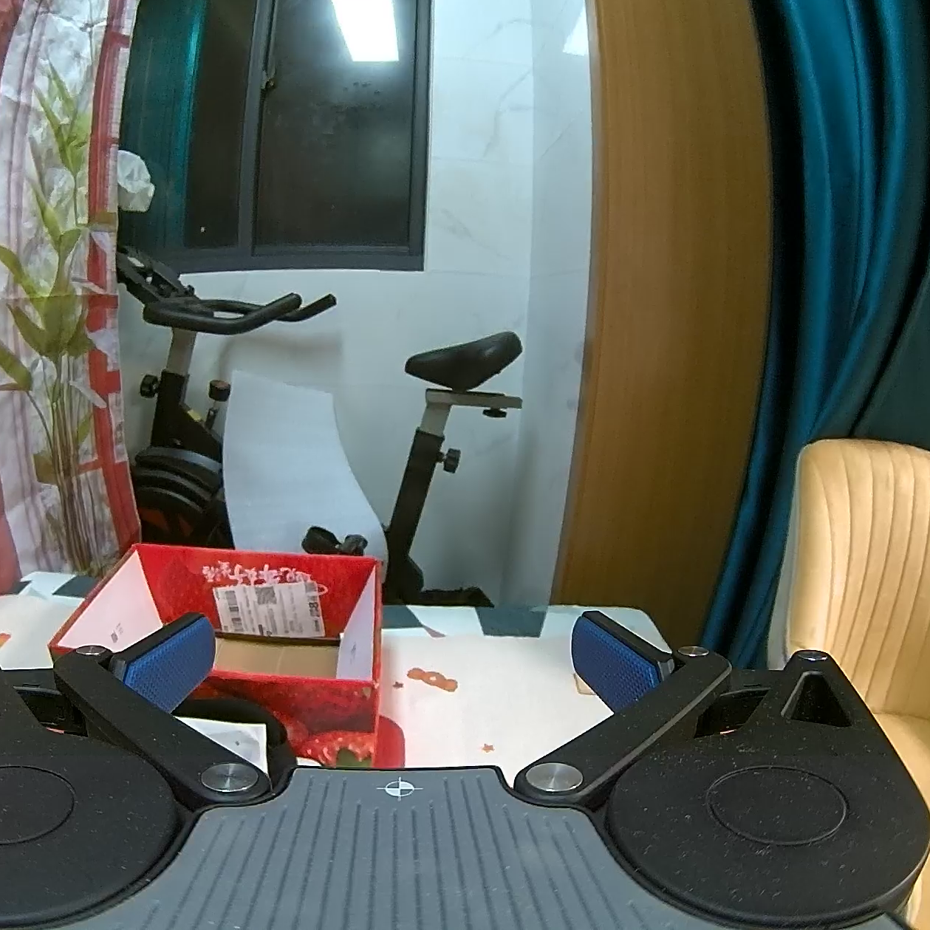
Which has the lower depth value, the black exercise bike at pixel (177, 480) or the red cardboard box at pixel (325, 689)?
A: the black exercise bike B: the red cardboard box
B
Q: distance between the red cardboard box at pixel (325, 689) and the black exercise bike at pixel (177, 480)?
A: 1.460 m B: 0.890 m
B
